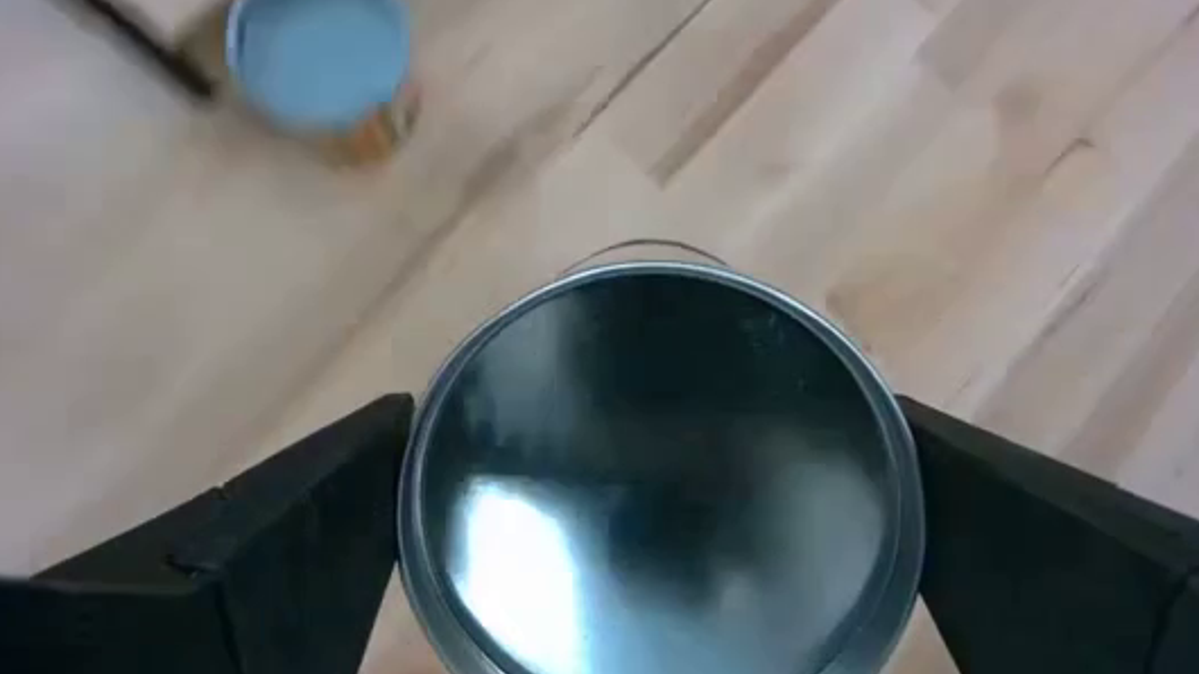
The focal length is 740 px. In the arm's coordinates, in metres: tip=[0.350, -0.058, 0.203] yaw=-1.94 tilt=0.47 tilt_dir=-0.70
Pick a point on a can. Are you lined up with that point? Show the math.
Can: pixel (657, 478)
Going straight down, the gripper lands at: (646, 427)
Offset right in the image ≈ -0.002 m
Offset up in the image ≈ -0.006 m
Image right, in the arm's axes = (cos(yaw), sin(yaw)) = (cos(-1.94), sin(-1.94)) = (-0.361, -0.933)
Image up, in the arm's axes = (-sin(yaw), cos(yaw)) = (0.933, -0.361)
Move = offset right * image right + offset up * image up = -0.002 * (-0.361, -0.933) + (-0.006) * (0.933, -0.361) = (-0.005, 0.004) m
New position = tip + move = (0.350, -0.058) + (-0.005, 0.004) = (0.345, -0.054) m
Length of the move = sqrt((-0.005)^2 + 0.004^2) = 0.006 m
Lined up (within 0.02 m)? 0.006 < 0.02, so yes
